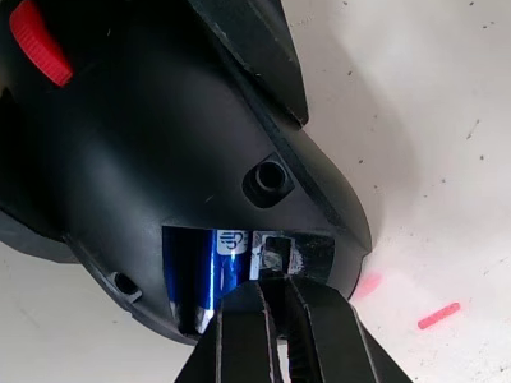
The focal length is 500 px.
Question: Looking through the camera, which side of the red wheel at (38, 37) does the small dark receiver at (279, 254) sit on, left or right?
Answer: Right.

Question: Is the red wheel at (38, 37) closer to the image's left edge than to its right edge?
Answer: Yes.

